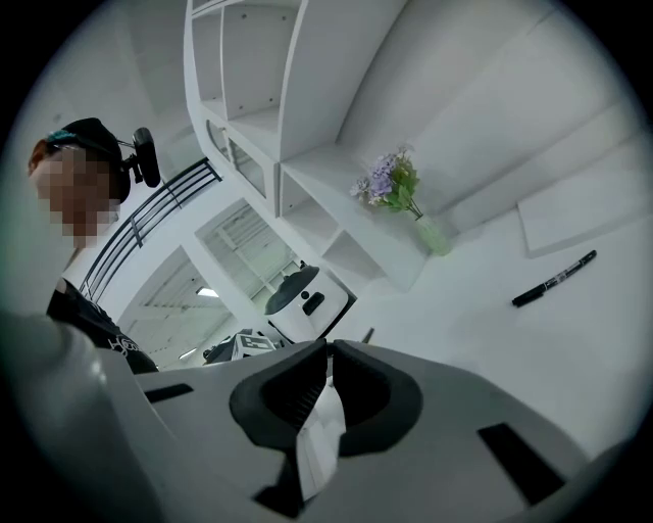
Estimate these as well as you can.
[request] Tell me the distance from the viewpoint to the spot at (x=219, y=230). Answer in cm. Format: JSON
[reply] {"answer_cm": 212}
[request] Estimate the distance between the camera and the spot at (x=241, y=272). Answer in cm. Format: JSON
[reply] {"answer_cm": 358}
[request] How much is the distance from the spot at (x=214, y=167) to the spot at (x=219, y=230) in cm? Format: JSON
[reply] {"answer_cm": 115}
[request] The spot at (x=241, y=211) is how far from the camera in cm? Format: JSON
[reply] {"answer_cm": 225}
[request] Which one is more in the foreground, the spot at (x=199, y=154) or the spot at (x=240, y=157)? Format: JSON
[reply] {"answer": "spot at (x=240, y=157)"}
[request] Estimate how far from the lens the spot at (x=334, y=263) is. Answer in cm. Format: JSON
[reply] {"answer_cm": 67}
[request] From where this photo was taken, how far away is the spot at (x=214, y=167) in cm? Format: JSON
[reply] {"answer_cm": 204}
